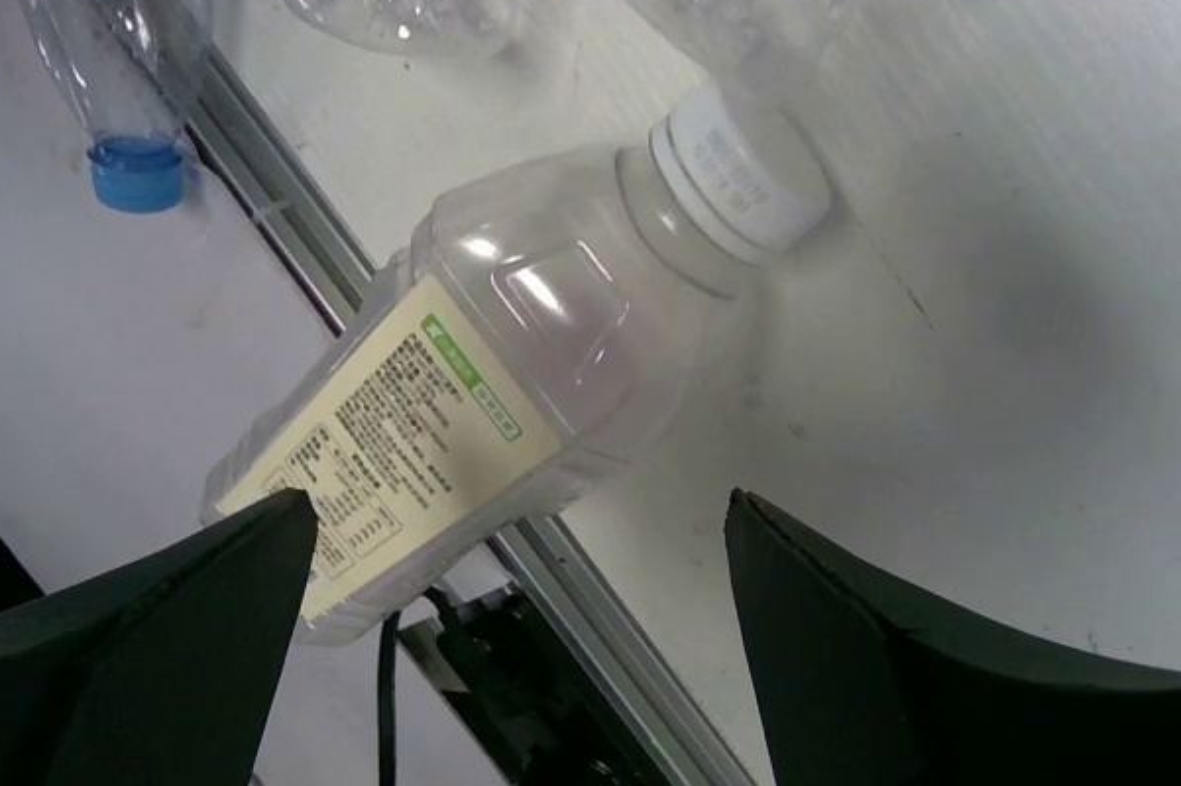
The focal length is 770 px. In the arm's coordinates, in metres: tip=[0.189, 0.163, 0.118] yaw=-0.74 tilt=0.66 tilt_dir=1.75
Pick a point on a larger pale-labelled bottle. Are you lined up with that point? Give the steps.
Larger pale-labelled bottle: pixel (523, 350)
Going straight down, the gripper lands at: (615, 424)
Offset right in the picture: about -0.021 m
Offset up in the picture: about 0.016 m
Picture right, in the arm's axes = (cos(yaw), sin(yaw)) = (cos(-0.74), sin(-0.74)) = (0.738, -0.674)
Picture up, in the arm's axes = (-sin(yaw), cos(yaw)) = (0.674, 0.738)
Move = offset right * picture right + offset up * picture up = -0.021 * (0.738, -0.674) + 0.016 * (0.674, 0.738) = (-0.005, 0.026) m
New position = tip + move = (0.189, 0.163) + (-0.005, 0.026) = (0.184, 0.189) m
Length of the move = sqrt((-0.005)^2 + 0.026^2) = 0.026 m
Lined up (within 0.02 m)? 0.026 >= 0.02, so no
